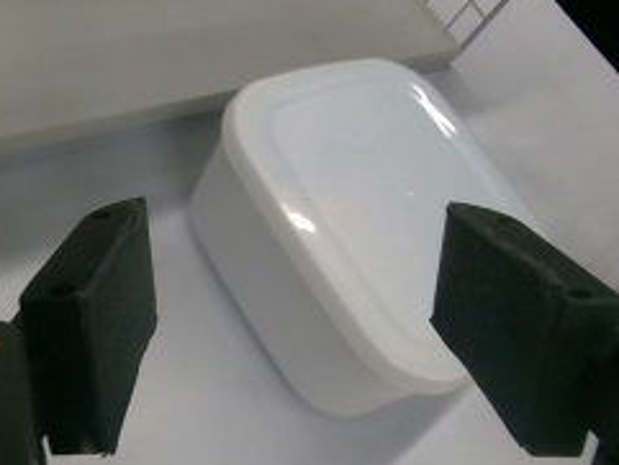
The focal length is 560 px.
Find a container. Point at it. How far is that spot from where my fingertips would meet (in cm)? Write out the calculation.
Where the fingertips would meet: pixel (284, 233), depth ~ 10.8 cm
Container: pixel (350, 219), depth ~ 18.5 cm
Ahead = object depth - fingertip depth = 18.5 - 10.8 = 7.7 cm
Right of the fingertips ~ 2.5 cm
Down from the fingertips ~ -0.8 cm
Straight-line distance = sqrt(ahead**2 + right**2 + down**2) = sqrt(7.7**2 + 2.5**2 + (-0.8)**2) = 8.1 cm
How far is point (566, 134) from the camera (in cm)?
41.2
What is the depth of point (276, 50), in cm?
29.4
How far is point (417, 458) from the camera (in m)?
0.227
